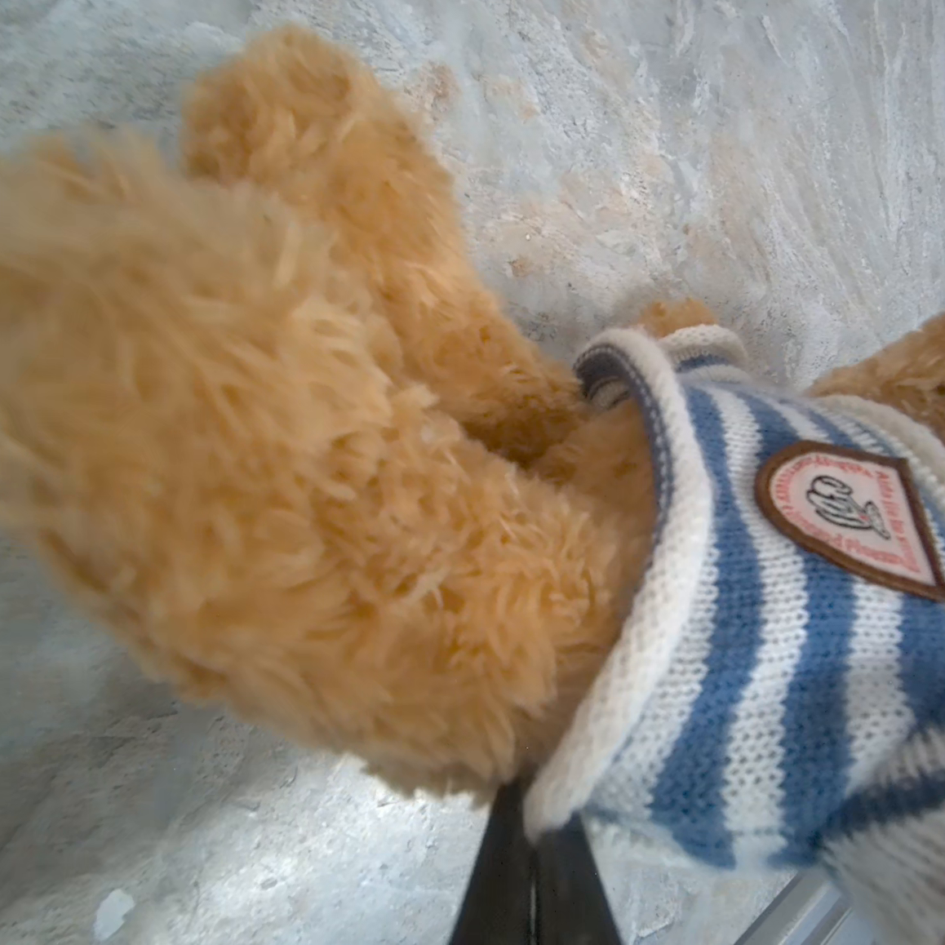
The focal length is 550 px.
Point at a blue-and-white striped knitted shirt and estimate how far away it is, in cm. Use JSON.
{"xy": [812, 715], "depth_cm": 8.5}
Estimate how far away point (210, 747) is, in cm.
13.8
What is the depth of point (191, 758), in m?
0.14
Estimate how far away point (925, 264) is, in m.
0.36
